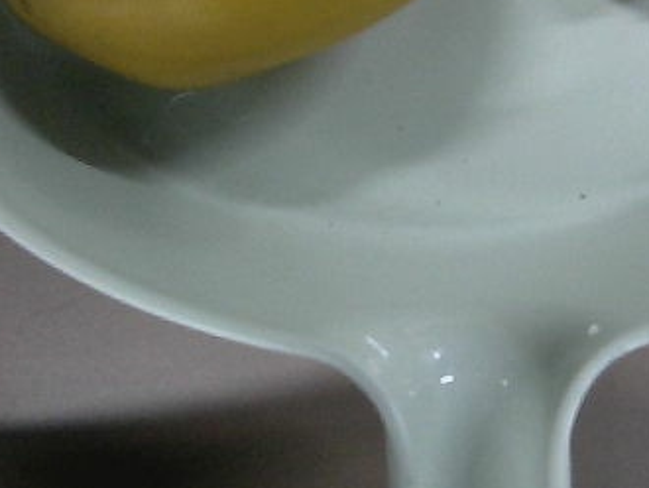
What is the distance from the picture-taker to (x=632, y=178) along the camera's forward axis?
0.192 m

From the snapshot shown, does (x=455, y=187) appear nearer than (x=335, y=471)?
Yes

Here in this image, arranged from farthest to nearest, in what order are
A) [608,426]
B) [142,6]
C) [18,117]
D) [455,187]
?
[608,426] > [455,187] > [18,117] > [142,6]

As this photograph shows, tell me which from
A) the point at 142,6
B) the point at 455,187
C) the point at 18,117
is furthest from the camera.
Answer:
the point at 455,187

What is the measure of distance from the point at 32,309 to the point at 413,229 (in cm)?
10.4

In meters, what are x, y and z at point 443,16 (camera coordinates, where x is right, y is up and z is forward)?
(0.026, 0.049, 0.195)

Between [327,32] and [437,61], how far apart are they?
4.7 centimetres

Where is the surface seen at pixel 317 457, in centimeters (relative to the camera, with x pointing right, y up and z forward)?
(-0.2, -5.6, 24.4)

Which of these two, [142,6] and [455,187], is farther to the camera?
[455,187]

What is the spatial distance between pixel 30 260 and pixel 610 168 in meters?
0.143

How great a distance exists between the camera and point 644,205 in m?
0.188

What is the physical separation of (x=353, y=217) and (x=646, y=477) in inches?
4.46

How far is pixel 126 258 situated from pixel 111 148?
1.56 inches

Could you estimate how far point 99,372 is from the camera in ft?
0.794

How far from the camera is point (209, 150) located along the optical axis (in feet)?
0.648

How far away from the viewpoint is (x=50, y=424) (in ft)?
0.806

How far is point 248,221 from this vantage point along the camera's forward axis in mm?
196

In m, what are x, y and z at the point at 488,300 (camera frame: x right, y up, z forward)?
(0.030, -0.010, 0.165)

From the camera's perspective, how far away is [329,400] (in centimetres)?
24.0

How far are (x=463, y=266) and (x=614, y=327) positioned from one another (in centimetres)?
4.3

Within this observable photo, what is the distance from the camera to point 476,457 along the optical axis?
14.3 centimetres

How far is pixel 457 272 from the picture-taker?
0.180 metres

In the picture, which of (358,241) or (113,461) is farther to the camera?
(113,461)
